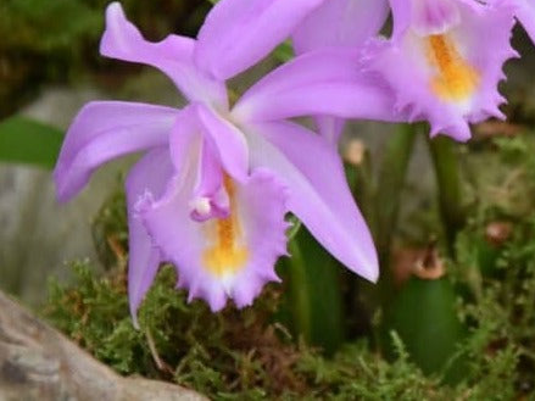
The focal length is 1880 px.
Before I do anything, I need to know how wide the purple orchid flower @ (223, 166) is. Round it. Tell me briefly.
Approximately 0.06 metres.
